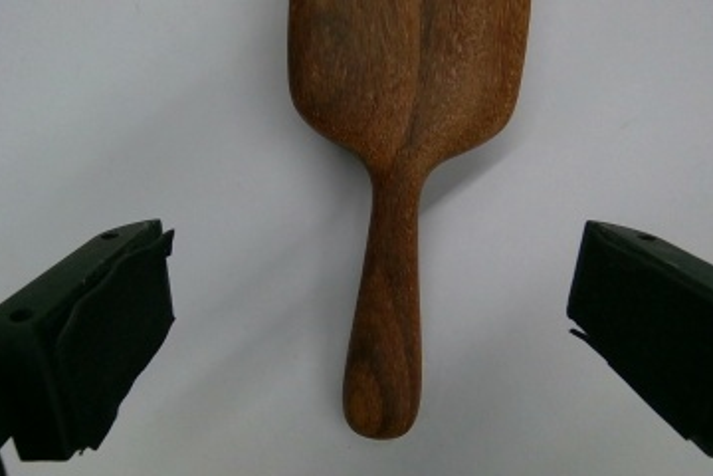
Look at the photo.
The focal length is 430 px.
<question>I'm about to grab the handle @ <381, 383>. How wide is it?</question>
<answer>Something like 2.3 centimeters.</answer>
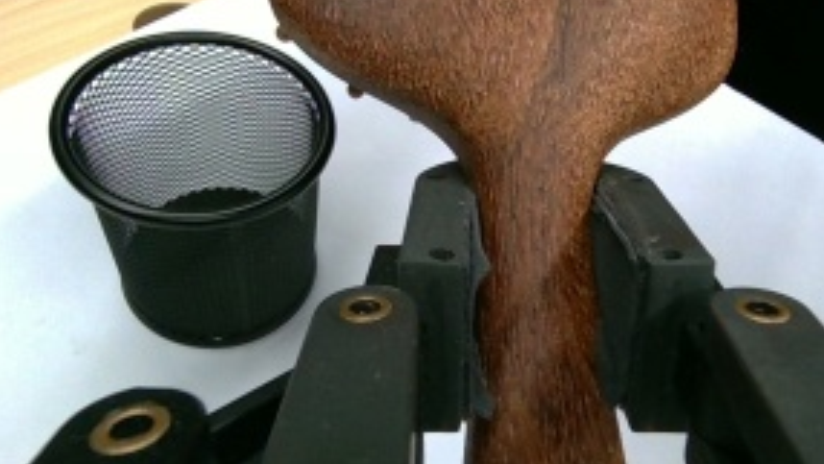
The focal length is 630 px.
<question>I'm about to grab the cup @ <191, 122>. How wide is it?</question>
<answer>Something like 8.6 centimeters.</answer>
